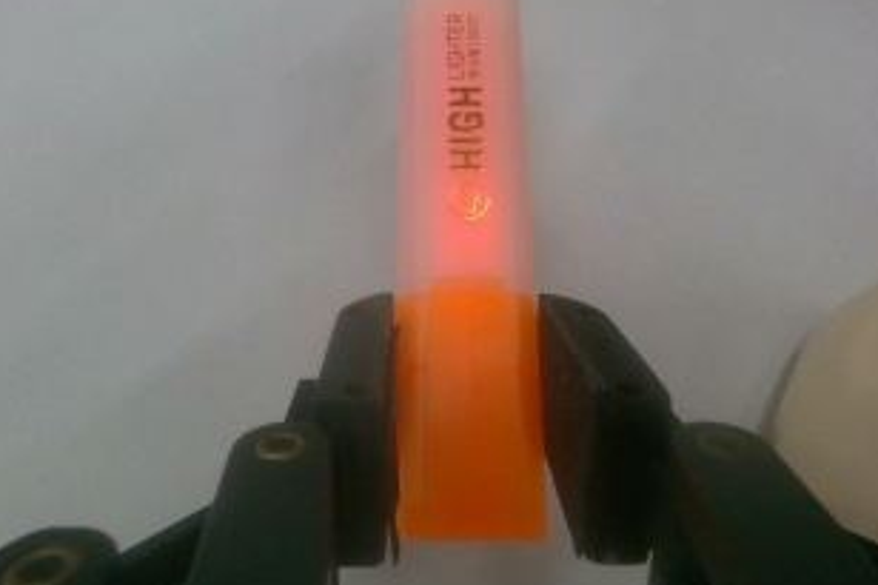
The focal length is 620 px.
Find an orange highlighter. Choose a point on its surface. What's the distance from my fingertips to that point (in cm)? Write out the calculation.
Where the fingertips would meet: pixel (460, 349), depth ≈ 11.4 cm
Orange highlighter: pixel (468, 398), depth ≈ 8.4 cm
Ahead = object depth - fingertip depth = 8.4 - 11.4 = -3.0 cm
Right of the fingertips ≈ -0.1 cm
Down from the fingertips ≈ 0.5 cm
Total distance = √(ahead² + right² + down²) = √((-3.0)² + (-0.1)² + 0.5²) = 3.0 cm
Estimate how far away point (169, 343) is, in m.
0.142
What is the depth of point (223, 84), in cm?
17.1
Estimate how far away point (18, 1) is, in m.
0.178
